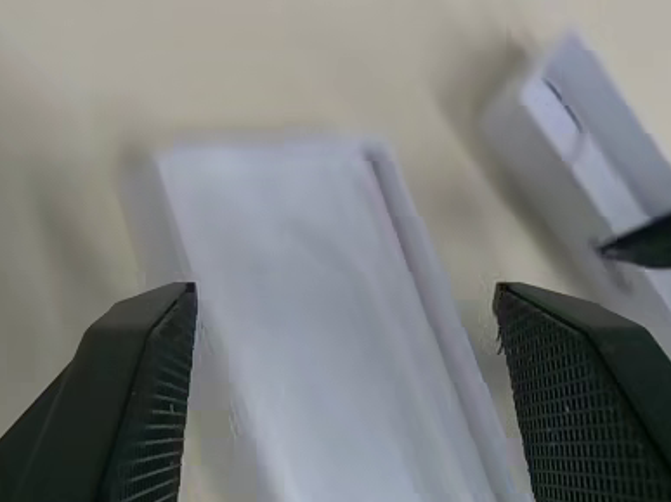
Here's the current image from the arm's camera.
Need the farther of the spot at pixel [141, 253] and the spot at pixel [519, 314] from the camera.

The spot at pixel [141, 253] is more distant.

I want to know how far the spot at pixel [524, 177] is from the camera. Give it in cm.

Its depth is about 31.1 cm.

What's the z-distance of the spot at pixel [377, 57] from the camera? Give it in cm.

About 28.5 cm.

